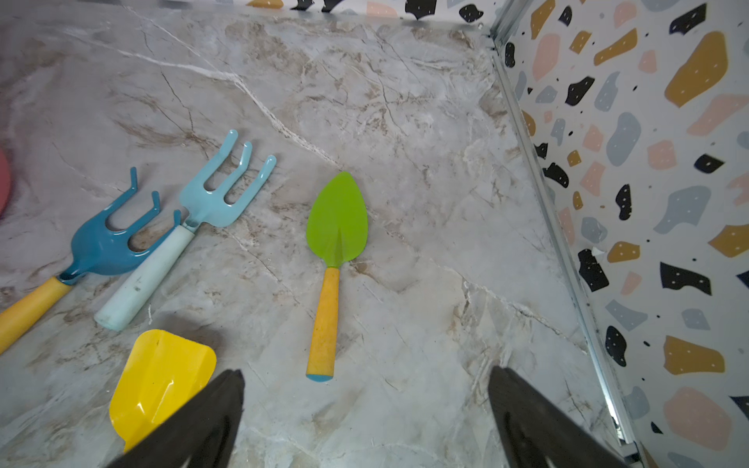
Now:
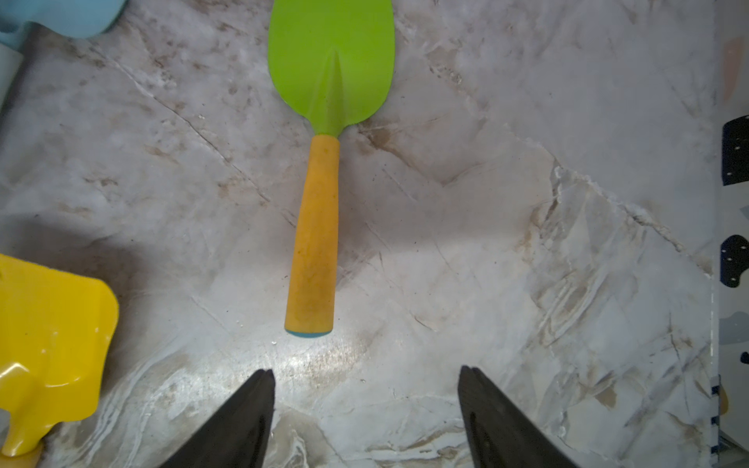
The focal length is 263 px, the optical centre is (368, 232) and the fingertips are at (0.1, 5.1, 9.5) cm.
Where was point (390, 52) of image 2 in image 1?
[365, 226]
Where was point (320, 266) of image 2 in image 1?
[327, 336]
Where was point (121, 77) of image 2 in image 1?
[233, 242]
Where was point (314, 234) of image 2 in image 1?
[325, 318]
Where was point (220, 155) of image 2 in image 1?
[276, 278]
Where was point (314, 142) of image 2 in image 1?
[326, 271]
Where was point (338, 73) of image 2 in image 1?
[340, 237]
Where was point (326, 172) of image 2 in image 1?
[332, 286]
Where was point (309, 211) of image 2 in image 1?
[323, 306]
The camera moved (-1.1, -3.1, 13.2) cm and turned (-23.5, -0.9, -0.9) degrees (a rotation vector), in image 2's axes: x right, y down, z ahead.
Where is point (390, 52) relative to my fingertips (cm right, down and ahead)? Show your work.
Same point in image 1: (365, 226)
Lens distortion: small, but non-square pixels can throw off triangulation
Depth by eye ≈ 15.4 cm
Right of the camera ≈ 1.3 cm
Down from the camera ≈ -9.9 cm
Offset = (right, down, depth) - fingertips = (1.3, -9.9, 15.4) - (0.1, 5.1, 9.5) = (1.2, -15.0, 5.9) cm
Between the fingers? no
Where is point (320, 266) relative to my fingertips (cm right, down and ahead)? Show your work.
Same point in image 1: (327, 336)
Lens distortion: small, but non-square pixels can throw off triangulation
Depth by eye ≈ 13.5 cm
Right of the camera = (x - centre x) · depth / focal length = (320 - 368) · 13.5 / 263 = -2.5 cm
Down from the camera = (y - centre y) · depth / focal length = (266 - 232) · 13.5 / 263 = 1.7 cm
Offset = (right, down, depth) - fingertips = (-2.5, 1.7, 13.5) - (0.1, 5.1, 9.5) = (-2.6, -3.4, 4.0) cm
Between the fingers? no
